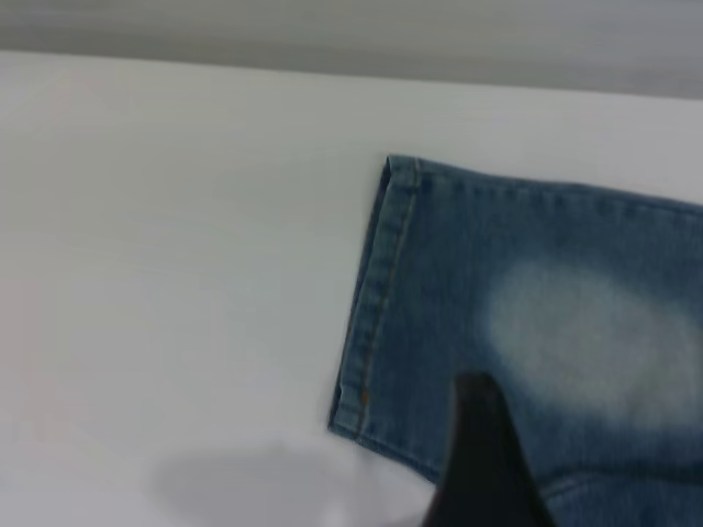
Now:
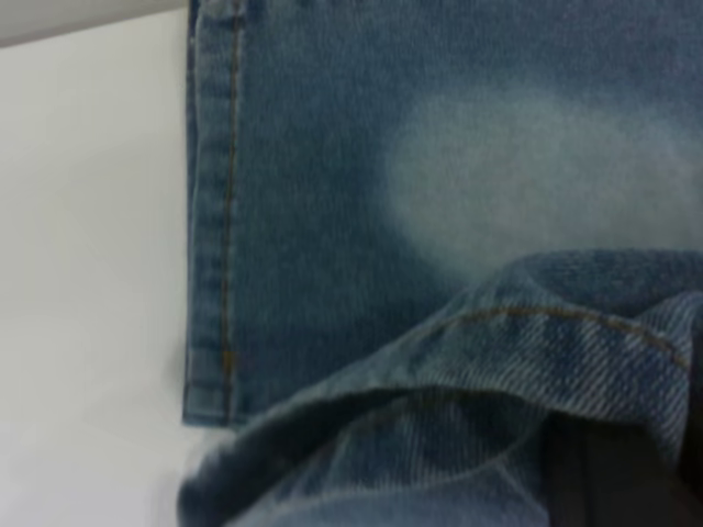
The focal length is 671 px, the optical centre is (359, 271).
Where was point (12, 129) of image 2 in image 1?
[309, 122]
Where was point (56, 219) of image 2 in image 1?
[321, 177]
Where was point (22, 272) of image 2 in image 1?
[295, 200]
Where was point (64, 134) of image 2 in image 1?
[337, 134]
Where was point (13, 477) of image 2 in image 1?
[261, 307]
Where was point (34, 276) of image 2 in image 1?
[301, 204]
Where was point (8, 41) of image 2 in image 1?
[318, 75]
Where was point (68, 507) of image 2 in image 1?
[287, 334]
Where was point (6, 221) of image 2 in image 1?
[293, 170]
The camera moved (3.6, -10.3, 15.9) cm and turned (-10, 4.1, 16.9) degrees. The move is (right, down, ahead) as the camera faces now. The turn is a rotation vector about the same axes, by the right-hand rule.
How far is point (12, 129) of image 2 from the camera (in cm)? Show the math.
In image 1: (309, 122)
Lens distortion: small
Corrected for the turn = (309, 122) rotated by (10, -4.1, -16.9) degrees = (195, 22)
Shift in x = 195 - 12 = 183 px
Pixels from centre = 195 - 359 = -164 px
Depth = (focal length * move right - pixels from centre * move ahead) / shift = (671 * 3.6 - (-164) * 15.9) / 183 = (2415.6 - (-2607.6)) / 183 = 5023.2 / 183 = 27.4 cm
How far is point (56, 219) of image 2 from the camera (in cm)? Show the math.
In image 1: (321, 177)
Lens distortion: small
Corrected for the turn = (321, 177) rotated by (10, -4.1, -16.9) degrees = (226, 77)
Shift in x = 226 - 56 = 170 px
Pixels from centre = 226 - 359 = -133 px
Depth = (focal length * move right - pixels from centre * move ahead) / shift = (671 * 3.6 - (-133) * 15.9) / 170 = (2415.6 - (-2114.7)) / 170 = 4530.3 / 170 = 26.6 cm
